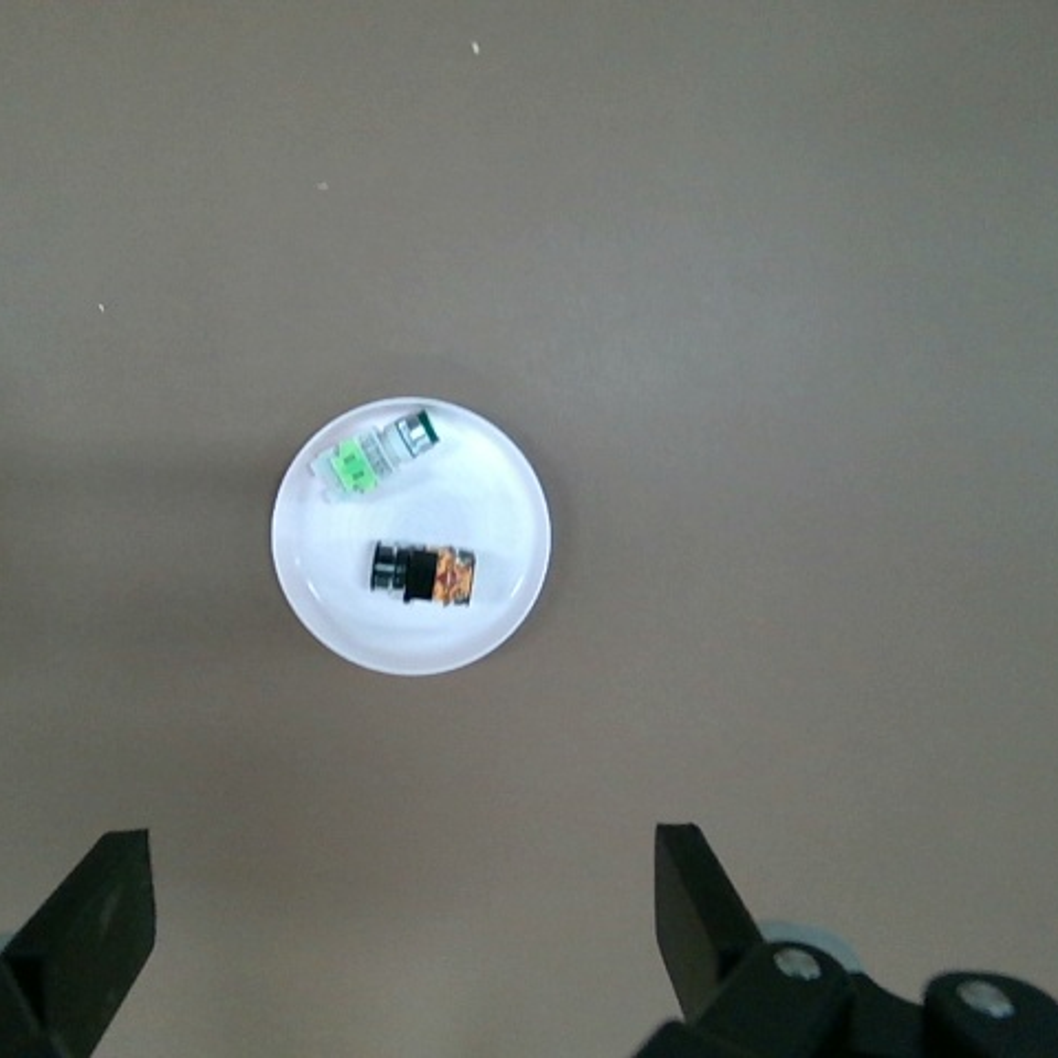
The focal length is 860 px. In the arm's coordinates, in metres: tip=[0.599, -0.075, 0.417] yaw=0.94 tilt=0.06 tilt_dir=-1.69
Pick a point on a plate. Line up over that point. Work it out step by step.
Plate: at (470, 494)
Going straight down, the gripper lands at: (467, 531)
Offset right in the picture ≈ 0.003 m
Offset up in the picture ≈ 0.025 m
Picture right, in the arm's axes = (cos(yaw), sin(yaw)) = (cos(0.94), sin(0.94)) = (0.590, 0.808)
Picture up, in the arm's axes = (-sin(yaw), cos(yaw)) = (-0.808, 0.590)
Move = offset right × picture right + offset up × picture up = 0.003 × (0.590, 0.808) + 0.025 × (-0.808, 0.590) = (-0.018, 0.017) m
Goal = tip + move = (0.599, -0.075) + (-0.018, 0.017) = (0.581, -0.058) m
Length of the move = √((-0.018)² + 0.017²) = 0.025 m
Already lined up (within 0.02 m)? 0.025 ≥ 0.02, so no
